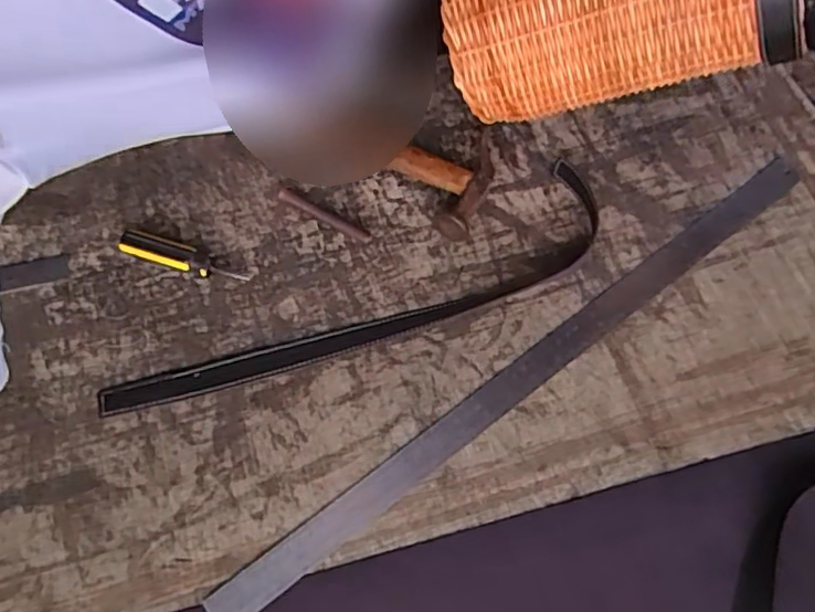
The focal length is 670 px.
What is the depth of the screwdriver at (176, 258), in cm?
57.8
